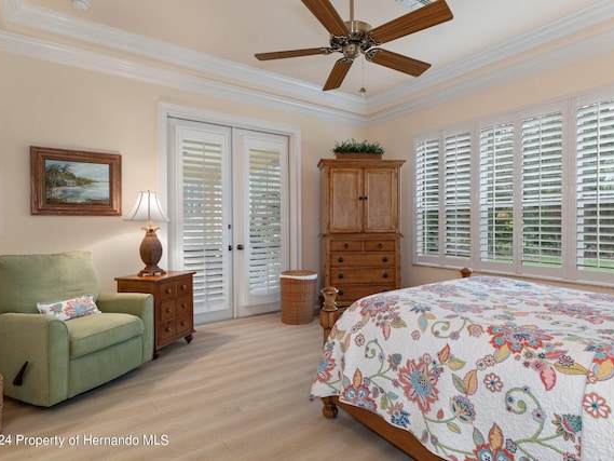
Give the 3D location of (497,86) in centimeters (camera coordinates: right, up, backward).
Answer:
(207, 155, -376)

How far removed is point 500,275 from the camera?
12.2 feet

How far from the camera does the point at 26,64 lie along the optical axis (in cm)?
315

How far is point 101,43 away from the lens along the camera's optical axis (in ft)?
11.1

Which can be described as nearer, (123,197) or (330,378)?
(330,378)

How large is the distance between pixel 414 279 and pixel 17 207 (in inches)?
169

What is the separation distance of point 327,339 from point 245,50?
120 inches

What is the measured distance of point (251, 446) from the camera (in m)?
1.92

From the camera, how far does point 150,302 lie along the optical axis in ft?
9.80

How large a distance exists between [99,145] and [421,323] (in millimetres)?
3377

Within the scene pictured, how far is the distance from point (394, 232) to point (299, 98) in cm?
213

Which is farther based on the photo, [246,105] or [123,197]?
[246,105]

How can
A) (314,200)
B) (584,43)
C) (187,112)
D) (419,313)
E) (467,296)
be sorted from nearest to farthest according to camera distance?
1. (419,313)
2. (467,296)
3. (584,43)
4. (187,112)
5. (314,200)

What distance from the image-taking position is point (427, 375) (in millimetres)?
1540

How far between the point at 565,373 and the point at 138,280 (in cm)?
313

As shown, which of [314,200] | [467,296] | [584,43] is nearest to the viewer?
[467,296]

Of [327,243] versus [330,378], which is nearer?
[330,378]

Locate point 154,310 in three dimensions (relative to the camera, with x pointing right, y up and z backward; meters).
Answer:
(-1.34, -0.70, -3.16)

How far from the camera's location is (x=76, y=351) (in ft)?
7.71

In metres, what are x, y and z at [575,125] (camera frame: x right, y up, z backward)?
(2.45, 0.95, -3.15)

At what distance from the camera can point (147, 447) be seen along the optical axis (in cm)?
193

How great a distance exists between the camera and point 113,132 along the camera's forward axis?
11.7ft

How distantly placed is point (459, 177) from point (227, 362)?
3.23m
